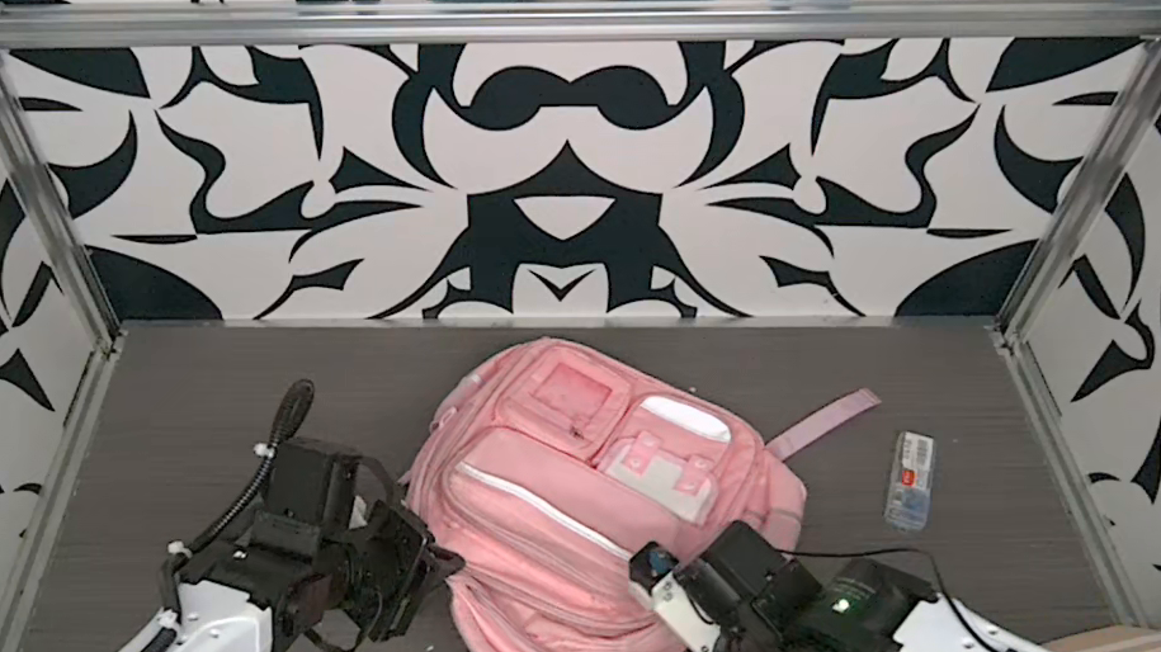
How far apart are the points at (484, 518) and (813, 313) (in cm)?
64.6
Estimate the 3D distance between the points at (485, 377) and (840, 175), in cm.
48.4
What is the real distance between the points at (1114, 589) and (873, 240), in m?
0.479
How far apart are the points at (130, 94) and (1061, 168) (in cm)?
106.0
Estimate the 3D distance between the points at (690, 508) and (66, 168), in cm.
80.4
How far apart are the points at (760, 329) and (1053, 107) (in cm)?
40.6
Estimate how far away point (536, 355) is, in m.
1.098
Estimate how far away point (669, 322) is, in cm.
130.2
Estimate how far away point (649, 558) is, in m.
0.753
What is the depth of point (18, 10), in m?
0.966
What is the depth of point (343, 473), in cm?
69.5
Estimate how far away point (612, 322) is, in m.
1.308
